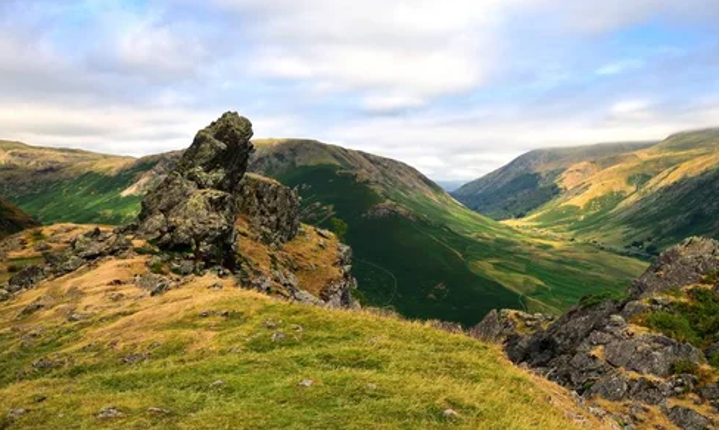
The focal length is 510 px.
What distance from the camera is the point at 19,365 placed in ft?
115

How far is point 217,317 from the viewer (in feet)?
116

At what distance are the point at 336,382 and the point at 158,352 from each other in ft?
44.5

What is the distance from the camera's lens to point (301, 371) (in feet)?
81.5

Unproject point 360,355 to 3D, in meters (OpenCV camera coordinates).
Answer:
(0.05, 7.35, 26.77)

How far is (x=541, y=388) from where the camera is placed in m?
26.9

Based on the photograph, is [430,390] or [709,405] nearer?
[430,390]

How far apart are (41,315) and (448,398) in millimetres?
42447

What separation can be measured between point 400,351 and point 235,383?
8.86 meters

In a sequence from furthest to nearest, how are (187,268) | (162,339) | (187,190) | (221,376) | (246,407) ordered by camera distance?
1. (187,190)
2. (187,268)
3. (162,339)
4. (221,376)
5. (246,407)

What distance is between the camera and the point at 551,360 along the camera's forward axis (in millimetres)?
67301

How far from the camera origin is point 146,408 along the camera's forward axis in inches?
848

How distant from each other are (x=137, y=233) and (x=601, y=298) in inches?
2731

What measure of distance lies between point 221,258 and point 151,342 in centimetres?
3633

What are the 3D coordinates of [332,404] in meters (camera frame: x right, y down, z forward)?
(-1.09, 7.63, 20.69)

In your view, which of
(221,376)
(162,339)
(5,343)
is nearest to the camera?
(221,376)

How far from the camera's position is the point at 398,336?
30.4 meters

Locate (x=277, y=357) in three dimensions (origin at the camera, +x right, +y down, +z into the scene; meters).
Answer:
(-4.30, 7.50, 27.17)

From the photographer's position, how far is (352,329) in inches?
1238

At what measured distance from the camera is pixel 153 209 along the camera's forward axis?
7828cm

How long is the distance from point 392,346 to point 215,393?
9.85 metres

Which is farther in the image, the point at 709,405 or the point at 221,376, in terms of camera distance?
the point at 709,405

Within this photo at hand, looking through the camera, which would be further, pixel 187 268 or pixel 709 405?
pixel 187 268
